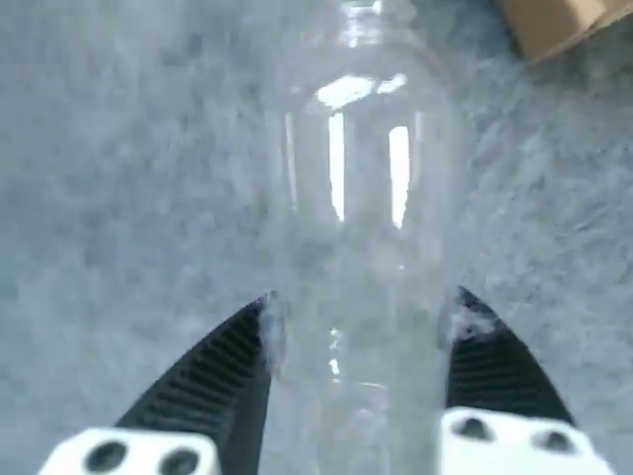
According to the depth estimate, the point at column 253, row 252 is 0.163 m from the camera.
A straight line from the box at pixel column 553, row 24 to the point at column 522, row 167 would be 0.045 m long.
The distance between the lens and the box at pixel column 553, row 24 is 0.115 m.
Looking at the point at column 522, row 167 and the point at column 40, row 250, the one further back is the point at column 40, row 250.
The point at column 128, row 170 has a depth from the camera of 0.165 m.
